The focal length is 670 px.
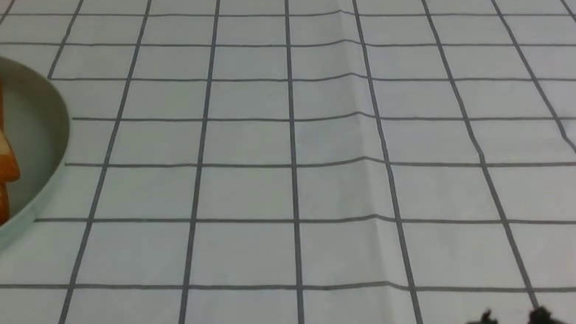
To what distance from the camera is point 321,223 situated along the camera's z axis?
30.8cm

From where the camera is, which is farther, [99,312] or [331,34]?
[331,34]

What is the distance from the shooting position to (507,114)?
1.237 feet

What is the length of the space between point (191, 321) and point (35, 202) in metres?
0.09

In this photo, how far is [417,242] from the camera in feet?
0.99

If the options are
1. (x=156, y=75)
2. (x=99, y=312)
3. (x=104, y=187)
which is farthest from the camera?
(x=156, y=75)

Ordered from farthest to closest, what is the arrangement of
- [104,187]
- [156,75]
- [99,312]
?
[156,75] → [104,187] → [99,312]

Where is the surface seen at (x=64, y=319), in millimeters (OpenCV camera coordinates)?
(-90, 64, 263)

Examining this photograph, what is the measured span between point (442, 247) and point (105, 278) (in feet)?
0.48

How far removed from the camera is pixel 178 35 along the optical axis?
1.441 feet

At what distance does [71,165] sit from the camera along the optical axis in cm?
33.7

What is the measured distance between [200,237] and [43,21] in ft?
0.75

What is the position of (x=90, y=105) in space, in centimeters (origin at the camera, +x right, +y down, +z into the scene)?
(-11.2, -3.2, 37.8)

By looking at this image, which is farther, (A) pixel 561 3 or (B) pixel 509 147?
(A) pixel 561 3

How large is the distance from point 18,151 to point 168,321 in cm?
13.4

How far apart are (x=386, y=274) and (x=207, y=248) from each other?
79 mm

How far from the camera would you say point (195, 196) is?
321mm

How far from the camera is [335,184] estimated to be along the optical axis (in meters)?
0.33

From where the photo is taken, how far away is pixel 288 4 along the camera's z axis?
1.543ft

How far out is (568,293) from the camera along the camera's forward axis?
11.02 inches

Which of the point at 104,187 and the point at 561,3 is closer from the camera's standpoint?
the point at 104,187

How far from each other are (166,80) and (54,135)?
0.08 meters

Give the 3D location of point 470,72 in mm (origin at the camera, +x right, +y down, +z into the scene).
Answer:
(108, -52, 410)
